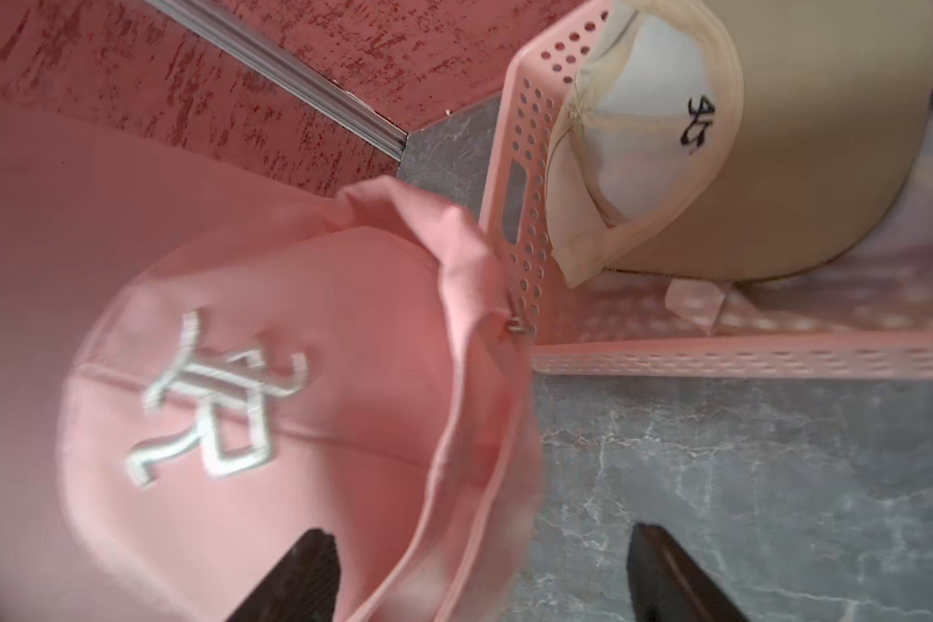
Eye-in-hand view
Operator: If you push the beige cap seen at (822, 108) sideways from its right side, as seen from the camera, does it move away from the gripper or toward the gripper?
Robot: toward the gripper
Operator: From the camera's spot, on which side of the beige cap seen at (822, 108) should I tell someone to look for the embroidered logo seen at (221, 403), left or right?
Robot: left
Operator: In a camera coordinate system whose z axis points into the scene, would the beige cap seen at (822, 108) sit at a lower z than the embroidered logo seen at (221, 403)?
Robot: no
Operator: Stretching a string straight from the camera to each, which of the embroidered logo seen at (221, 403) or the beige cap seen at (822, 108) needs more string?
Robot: the beige cap
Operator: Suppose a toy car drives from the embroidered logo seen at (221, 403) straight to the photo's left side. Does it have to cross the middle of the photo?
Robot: no
